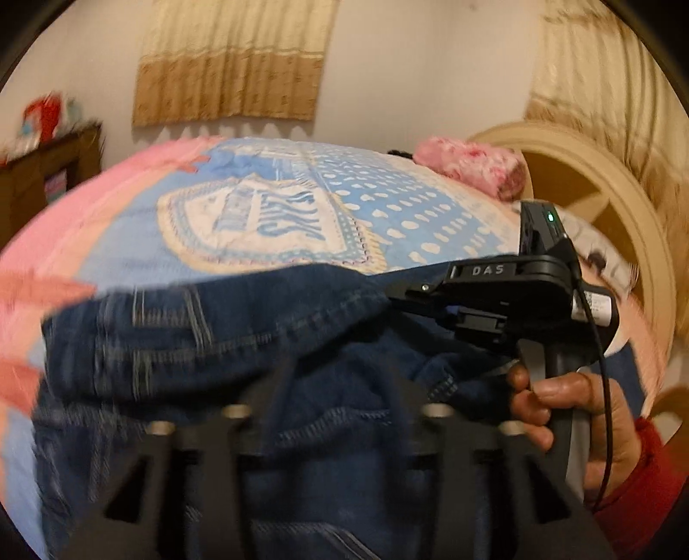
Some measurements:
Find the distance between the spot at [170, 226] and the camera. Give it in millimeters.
295 mm
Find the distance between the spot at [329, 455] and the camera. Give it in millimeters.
126 mm
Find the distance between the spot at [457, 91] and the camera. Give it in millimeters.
1430 mm
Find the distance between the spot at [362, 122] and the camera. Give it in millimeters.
1822 mm
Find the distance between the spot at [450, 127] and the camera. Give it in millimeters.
1597 mm
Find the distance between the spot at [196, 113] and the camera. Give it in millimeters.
1385 mm
